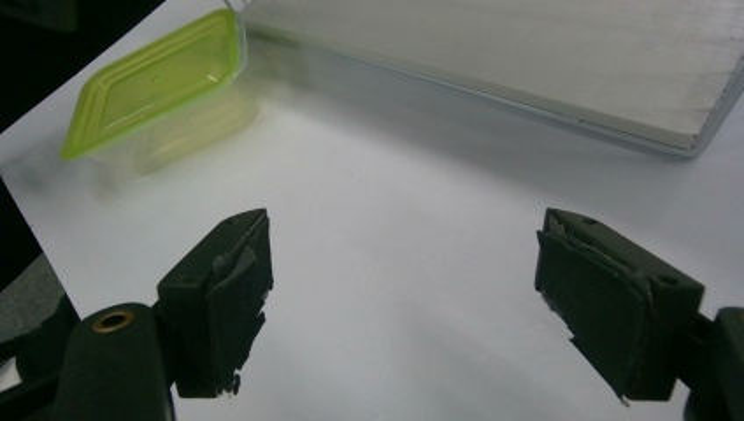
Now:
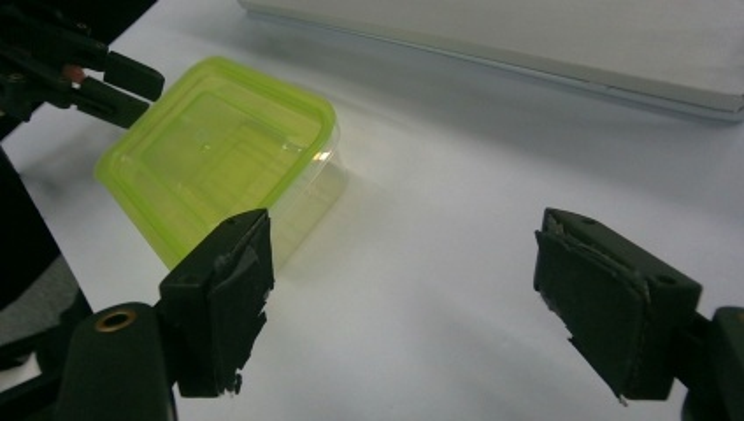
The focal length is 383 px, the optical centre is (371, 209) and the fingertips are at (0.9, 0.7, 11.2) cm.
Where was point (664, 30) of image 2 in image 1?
[629, 73]
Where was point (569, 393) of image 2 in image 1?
[542, 403]
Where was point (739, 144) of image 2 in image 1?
[691, 178]
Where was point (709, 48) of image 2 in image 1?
[667, 91]
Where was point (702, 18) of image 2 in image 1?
[662, 64]
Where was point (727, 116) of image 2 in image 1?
[681, 152]
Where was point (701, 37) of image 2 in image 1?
[660, 81]
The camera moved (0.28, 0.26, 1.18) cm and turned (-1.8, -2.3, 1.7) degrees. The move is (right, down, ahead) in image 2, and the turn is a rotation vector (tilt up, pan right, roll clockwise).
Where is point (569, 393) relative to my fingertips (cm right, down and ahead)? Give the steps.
Match in image 1: (542, 403)
Lens distortion: small
Without the rotation = (542, 403) rotated by (1.8, 2.3, -1.7) degrees = (564, 386)
Shift in y = 386 - 393 = -7 px, too small to triangulate
Depth by eye: about 14.3 cm
Right of the camera: about 7.5 cm
Down from the camera: about 7.0 cm
Offset = (right, down, depth) - fingertips = (7.5, 7.0, 14.3) - (0.9, 0.7, 11.2) = (6.6, 6.3, 3.1) cm
Between the fingers? no
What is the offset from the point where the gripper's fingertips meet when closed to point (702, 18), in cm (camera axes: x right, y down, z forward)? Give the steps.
Match in image 1: (662, 64)
Lens distortion: small
Without the rotation = (662, 64) rotated by (1.8, 2.3, -1.7) degrees = (686, 36)
Shift in y = 36 - 18 = 18 px
Pixels from centre = 36 - 209 = -173 px
Depth = (focal length * move down - pixels from centre * move ahead) / shift = (383 * 0.26 - (-173) * 1.18) / 18 = (99.58 - (-204.14)) / 18 = 303.72 / 18 = 16.9 cm
Right of the camera = (x - centre x) * depth / focal length = (702 - 371) * 16.9 / 383 = 14.6 cm
Down from the camera = (y - centre y) * depth / focal length = (18 - 209) * 16.9 / 383 = -8.4 cm
Offset = (right, down, depth) - fingertips = (14.6, -8.4, 16.9) - (0.9, 0.7, 11.2) = (13.7, -9.1, 5.7) cm
Between the fingers? no
